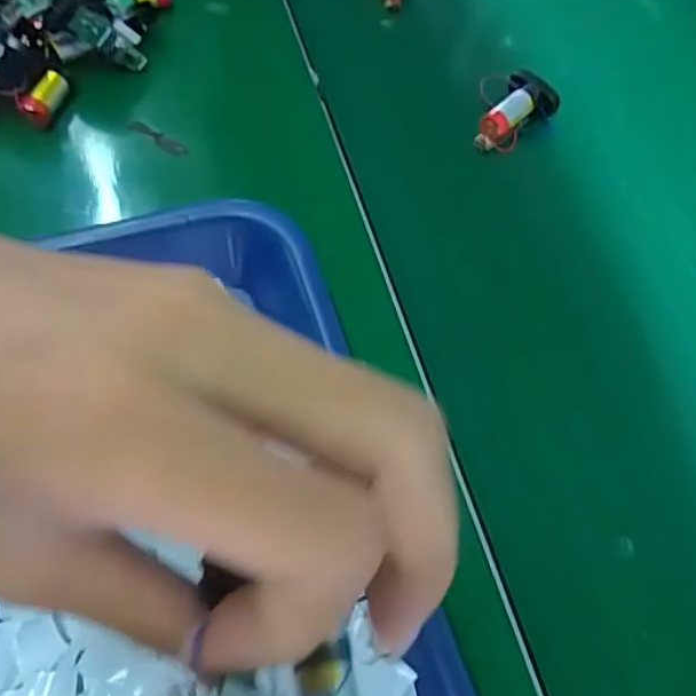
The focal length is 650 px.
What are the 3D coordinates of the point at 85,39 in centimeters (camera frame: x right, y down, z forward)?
(-14.5, -17.1, 36.9)

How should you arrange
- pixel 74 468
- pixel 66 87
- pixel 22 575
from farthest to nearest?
pixel 66 87
pixel 22 575
pixel 74 468

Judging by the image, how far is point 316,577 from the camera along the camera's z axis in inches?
3.88

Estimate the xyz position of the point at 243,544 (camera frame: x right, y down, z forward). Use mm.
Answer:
(-16, 30, 98)

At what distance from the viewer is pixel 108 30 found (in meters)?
0.363

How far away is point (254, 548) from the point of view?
0.323 ft

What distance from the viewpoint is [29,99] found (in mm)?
345

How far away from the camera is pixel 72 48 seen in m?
0.373

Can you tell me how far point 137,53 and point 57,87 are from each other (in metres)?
0.048

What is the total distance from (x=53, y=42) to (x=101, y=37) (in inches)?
1.07

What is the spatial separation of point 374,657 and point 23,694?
0.126 meters

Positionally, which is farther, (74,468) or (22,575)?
(22,575)

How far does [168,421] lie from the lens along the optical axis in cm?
9.7

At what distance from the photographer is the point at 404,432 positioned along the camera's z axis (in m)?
0.114

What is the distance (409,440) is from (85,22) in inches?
13.40

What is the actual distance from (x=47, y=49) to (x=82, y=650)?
0.314 m

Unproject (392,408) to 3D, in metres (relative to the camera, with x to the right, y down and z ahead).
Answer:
(0.008, 0.011, 0.115)

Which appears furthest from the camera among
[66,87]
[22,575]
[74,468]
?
[66,87]

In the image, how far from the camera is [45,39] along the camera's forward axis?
36.6cm

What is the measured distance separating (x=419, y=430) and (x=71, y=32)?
0.344 meters

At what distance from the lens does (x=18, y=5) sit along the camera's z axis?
0.353m
